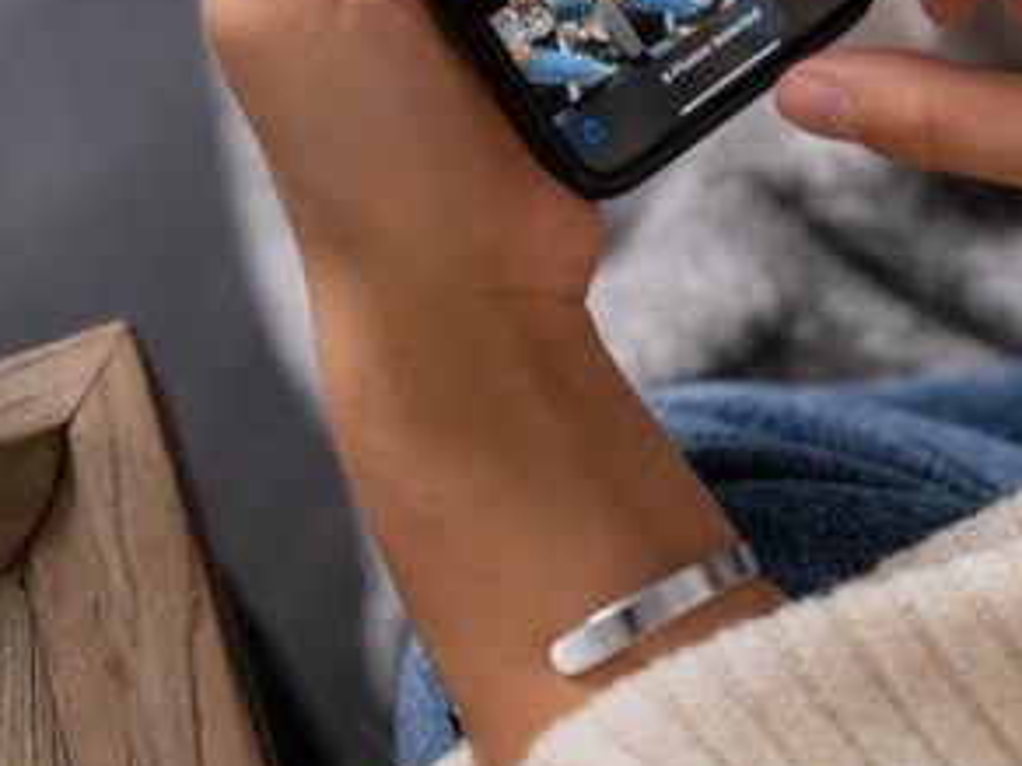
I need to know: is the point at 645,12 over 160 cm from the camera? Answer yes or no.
no
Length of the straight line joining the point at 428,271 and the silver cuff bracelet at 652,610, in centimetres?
7.0
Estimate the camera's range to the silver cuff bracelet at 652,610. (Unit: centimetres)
64.8
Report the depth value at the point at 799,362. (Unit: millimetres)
941
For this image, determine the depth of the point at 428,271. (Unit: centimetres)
67.1
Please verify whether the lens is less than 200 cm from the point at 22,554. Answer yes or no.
yes
